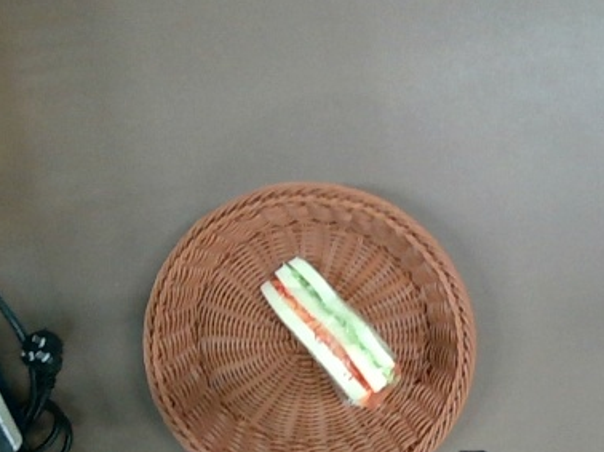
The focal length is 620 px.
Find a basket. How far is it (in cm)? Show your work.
Position in the image: (227, 406)
Edge pixels: (143, 343), (475, 343)
Size in pixels = 475 - 143 = 332 px
Physical size: about 30.1 cm
Distance from the camera = focal length * physical size / size in pixels = 620 * 30.1 / 332 = 56.2 cm
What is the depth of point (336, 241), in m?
0.578
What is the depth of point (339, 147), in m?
0.581
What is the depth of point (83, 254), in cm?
59.4
